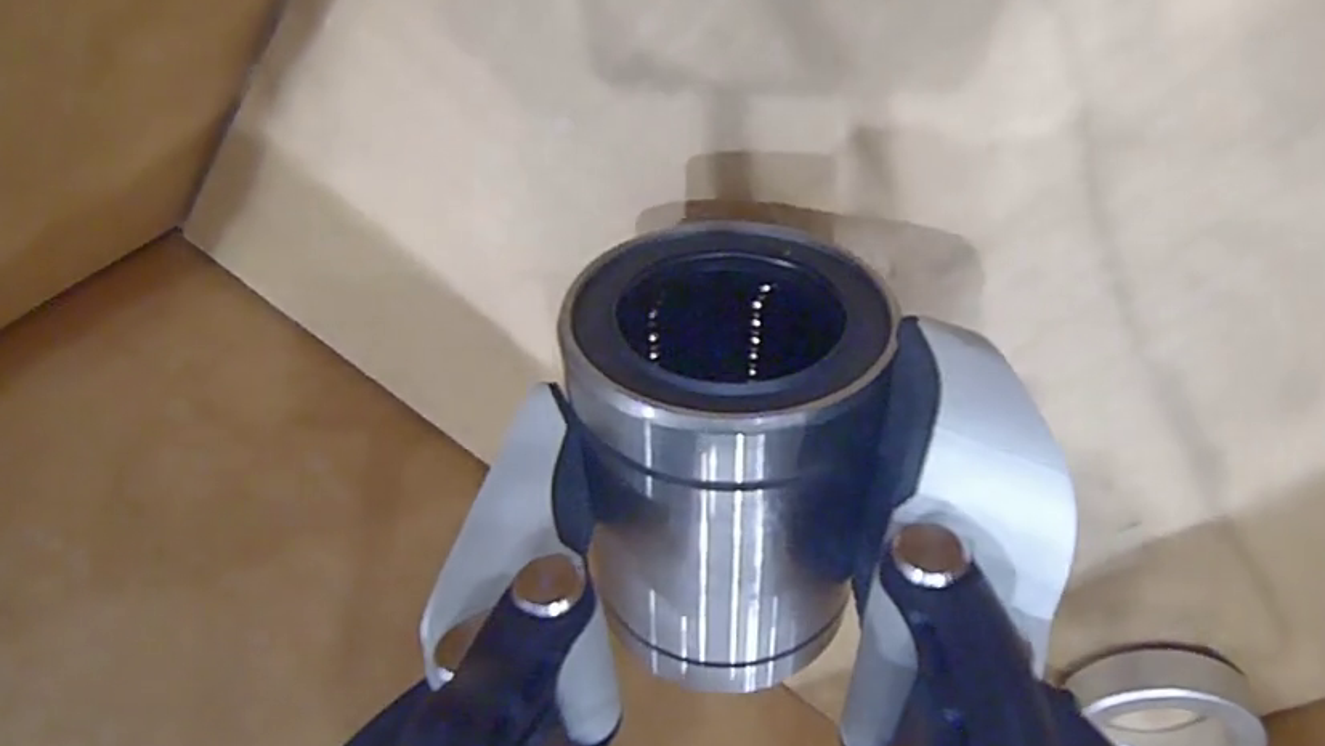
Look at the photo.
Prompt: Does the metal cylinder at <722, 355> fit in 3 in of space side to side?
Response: yep

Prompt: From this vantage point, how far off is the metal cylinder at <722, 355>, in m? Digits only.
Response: 0.121

